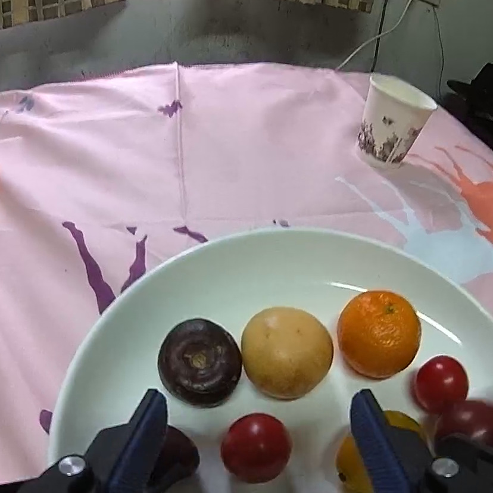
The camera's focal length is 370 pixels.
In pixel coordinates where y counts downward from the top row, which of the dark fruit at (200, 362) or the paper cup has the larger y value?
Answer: The dark fruit.
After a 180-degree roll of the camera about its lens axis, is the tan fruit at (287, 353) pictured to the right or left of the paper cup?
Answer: Right.
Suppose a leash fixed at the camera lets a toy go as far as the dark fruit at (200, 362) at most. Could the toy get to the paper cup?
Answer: No.
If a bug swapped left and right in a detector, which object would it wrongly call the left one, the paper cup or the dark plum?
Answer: The paper cup.
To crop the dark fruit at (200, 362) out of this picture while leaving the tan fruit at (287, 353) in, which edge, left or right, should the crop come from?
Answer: Left.
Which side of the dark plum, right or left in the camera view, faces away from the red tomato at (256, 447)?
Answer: Left.
